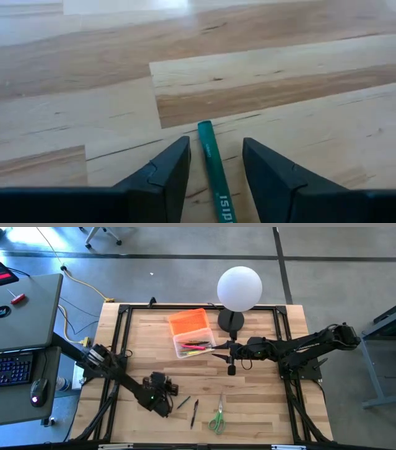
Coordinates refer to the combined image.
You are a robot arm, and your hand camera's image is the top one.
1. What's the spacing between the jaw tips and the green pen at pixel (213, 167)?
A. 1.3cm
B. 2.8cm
B. 2.8cm
